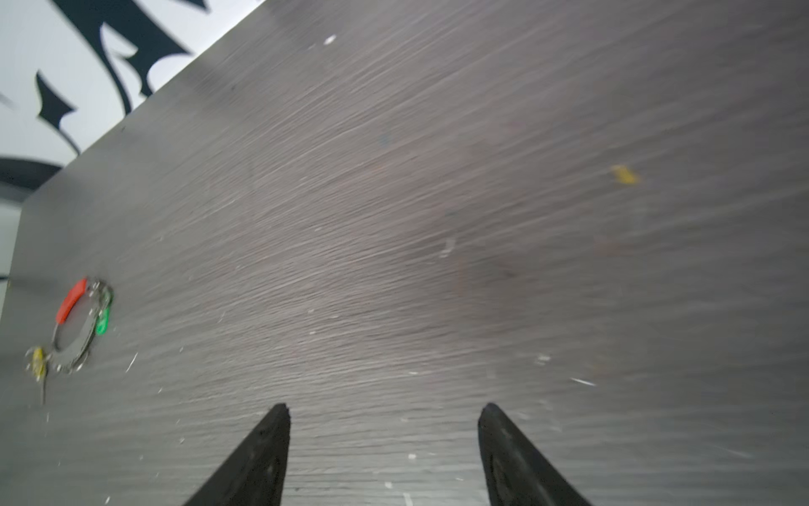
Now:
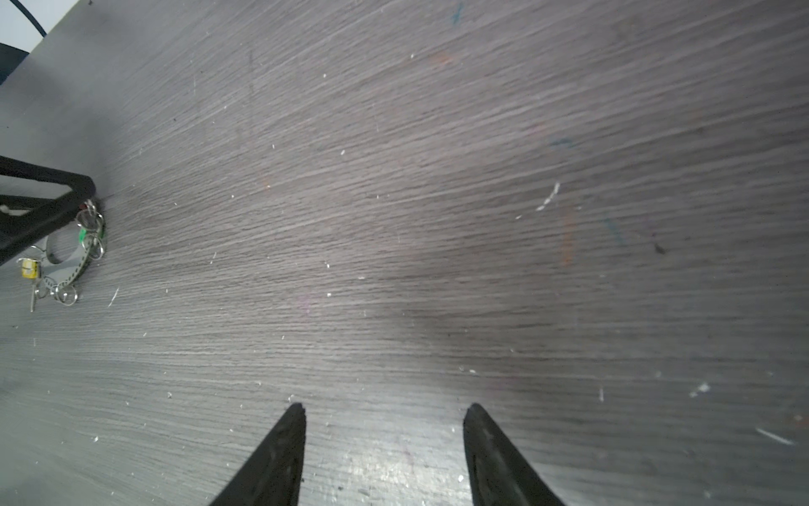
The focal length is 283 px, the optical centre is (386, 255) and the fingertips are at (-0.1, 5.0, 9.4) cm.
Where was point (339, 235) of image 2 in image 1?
[318, 287]
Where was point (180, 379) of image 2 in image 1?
[192, 424]
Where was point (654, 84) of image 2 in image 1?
[494, 178]
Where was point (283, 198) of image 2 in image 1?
[276, 265]
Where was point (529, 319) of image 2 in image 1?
[444, 330]
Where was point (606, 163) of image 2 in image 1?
[476, 225]
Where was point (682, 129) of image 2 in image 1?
[512, 203]
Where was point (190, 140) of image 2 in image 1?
[204, 227]
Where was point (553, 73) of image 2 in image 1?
[442, 173]
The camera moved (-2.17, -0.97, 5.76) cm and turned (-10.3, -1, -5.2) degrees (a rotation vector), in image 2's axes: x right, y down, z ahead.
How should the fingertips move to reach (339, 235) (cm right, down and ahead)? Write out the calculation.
In image 1: (318, 287)
Lens distortion: small
With the camera's turn undone = (318, 287) rotated by (10.3, 1, 5.2) degrees = (323, 230)
Disparity in x = 323 - 339 = -16 px
Pixels from centre = 323 - 386 = -63 px
Depth = (focal length × move right - pixels from centre × move ahead) / disparity = (283 × (-2.17) - (-63) × 5.76) / (-16) = (-614.11 - (-362.88)) / (-16) = -251.23 / (-16) = 15.7 cm
Right of the camera = (x - centre x) × depth / focal length = (339 - 386) × 15.7 / 283 = -2.6 cm
Down from the camera = (y - centre y) × depth / focal length = (235 - 255) × 15.7 / 283 = -1.1 cm
From the fingertips = (right, down, depth) - fingertips = (-2.6, -1.1, 15.7) - (-0.1, 5.0, 9.4) = (-2.5, -6.1, 6.3) cm
Between the fingers? no
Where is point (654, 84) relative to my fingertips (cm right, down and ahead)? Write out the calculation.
In image 1: (494, 178)
Lens distortion: small
With the camera's turn undone = (494, 178) rotated by (10.3, 1, 5.2) degrees = (517, 131)
Disparity in x = 517 - 654 = -137 px
Pixels from centre = 517 - 386 = 131 px
Depth = (focal length × move right - pixels from centre × move ahead) / disparity = (283 × (-2.17) - 131 × 5.76) / (-137) = (-614.11 - 754.56) / (-137) = -1368.67 / (-137) = 10.0 cm
Right of the camera ≈ 9.5 cm
Down from the camera ≈ -5.7 cm
From the fingertips = (right, down, depth) - fingertips = (9.5, -5.7, 10.0) - (-0.1, 5.0, 9.4) = (9.6, -10.7, 0.6) cm
Between the fingers? no
